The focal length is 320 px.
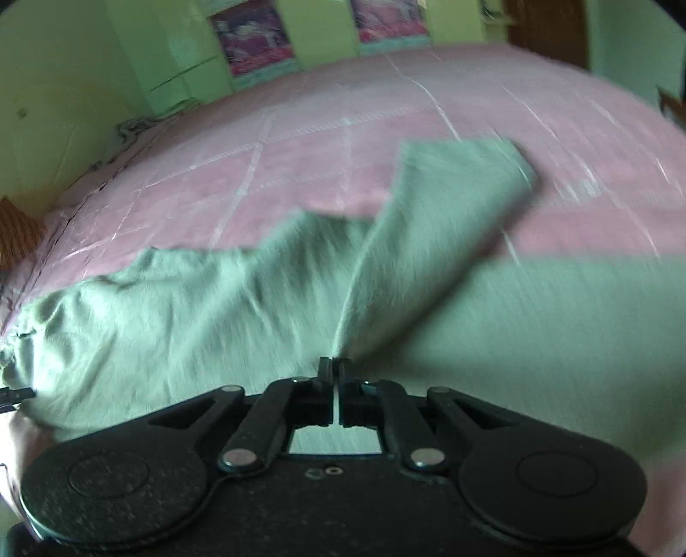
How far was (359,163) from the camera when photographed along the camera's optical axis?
42.1 centimetres

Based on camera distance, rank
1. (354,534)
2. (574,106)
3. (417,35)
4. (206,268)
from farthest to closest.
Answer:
(417,35) > (574,106) > (206,268) > (354,534)

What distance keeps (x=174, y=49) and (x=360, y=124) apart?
186.1 centimetres

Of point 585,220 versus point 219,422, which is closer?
point 219,422

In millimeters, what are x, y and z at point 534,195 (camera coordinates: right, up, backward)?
(217, 107, -287)

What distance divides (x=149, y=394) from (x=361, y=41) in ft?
6.475

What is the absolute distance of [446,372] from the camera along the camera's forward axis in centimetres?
16.3

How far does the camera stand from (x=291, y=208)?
1.271 feet

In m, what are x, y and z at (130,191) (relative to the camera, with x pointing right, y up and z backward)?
(-0.557, 0.278, -0.701)

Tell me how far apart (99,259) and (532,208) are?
2.334 ft

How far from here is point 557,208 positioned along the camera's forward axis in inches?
10.63

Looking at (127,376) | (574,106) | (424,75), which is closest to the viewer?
(127,376)

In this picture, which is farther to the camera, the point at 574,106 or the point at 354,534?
the point at 574,106

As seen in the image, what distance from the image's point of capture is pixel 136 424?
2.40 inches

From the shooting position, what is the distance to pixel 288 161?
484 millimetres

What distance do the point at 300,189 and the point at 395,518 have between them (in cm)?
41.7

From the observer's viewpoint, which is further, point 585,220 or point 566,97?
point 566,97

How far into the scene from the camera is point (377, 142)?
1.483ft

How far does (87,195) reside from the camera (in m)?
0.858

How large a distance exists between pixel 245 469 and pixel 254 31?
2.109 meters

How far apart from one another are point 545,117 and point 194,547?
0.634m

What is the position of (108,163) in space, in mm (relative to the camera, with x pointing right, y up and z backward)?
(-977, 560, -1027)

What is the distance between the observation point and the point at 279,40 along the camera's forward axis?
1414 mm
